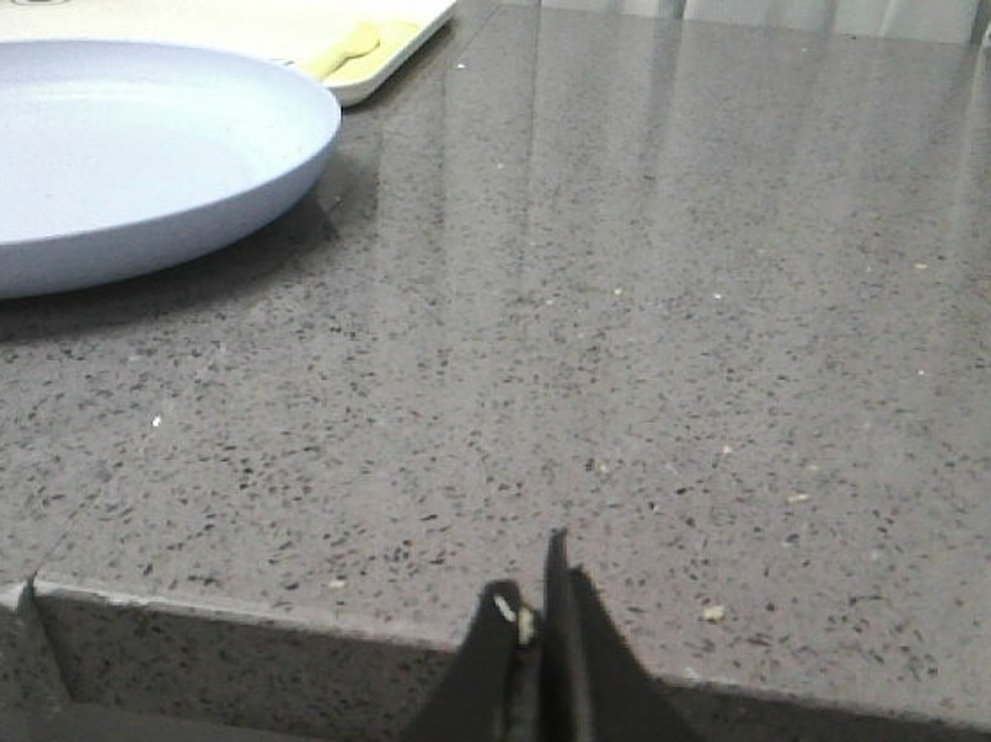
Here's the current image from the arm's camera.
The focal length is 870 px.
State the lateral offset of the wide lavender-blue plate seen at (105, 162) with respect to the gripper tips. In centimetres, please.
17.5 cm left to line up with the wide lavender-blue plate seen at (105, 162).
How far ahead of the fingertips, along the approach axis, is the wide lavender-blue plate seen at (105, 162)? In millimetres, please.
I'd say 272 mm.
